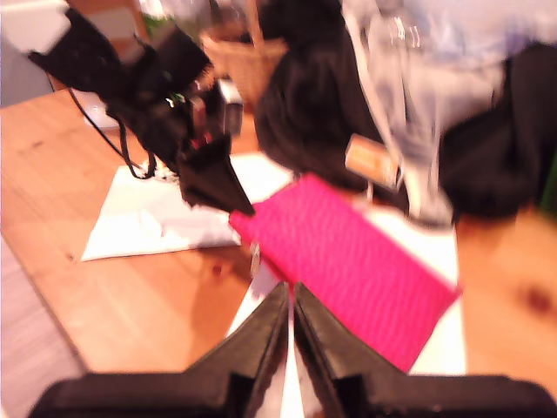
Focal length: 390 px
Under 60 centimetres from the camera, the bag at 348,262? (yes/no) yes
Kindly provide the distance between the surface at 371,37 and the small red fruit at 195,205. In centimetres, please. I don't see the small red fruit anywhere in the frame.
